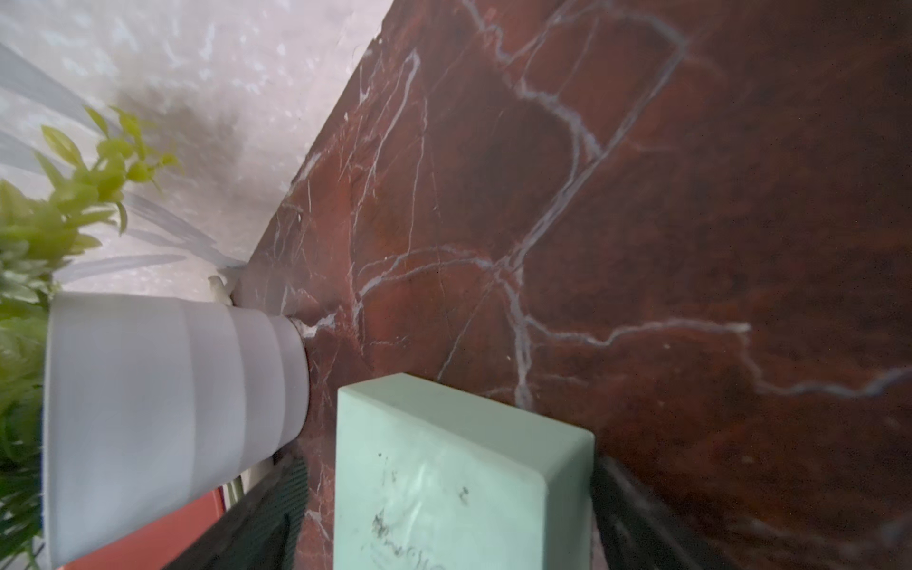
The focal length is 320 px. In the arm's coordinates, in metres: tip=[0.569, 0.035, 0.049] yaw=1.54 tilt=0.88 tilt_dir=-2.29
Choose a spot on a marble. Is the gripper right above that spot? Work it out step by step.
Marble: at (590, 222)
Where the gripper would land: (448, 469)
Offset right in the image ≈ 0.030 m
Offset up in the image ≈ 0.070 m
Image right, in the arm's axes = (cos(yaw), sin(yaw)) = (cos(1.54), sin(1.54)) = (0.031, 1.000)
Image up, in the arm's axes = (-sin(yaw), cos(yaw)) = (-1.000, 0.031)
Move = offset right × image right + offset up × image up = 0.030 × (0.031, 1.000) + 0.070 × (-1.000, 0.031) = (-0.069, 0.032) m
New position = tip + move = (0.569, 0.035) + (-0.069, 0.032) = (0.500, 0.067) m
Length of the move = √((-0.069)² + 0.032²) = 0.076 m
Lined up (within 0.02 m)? 0.076 ≥ 0.02, so no
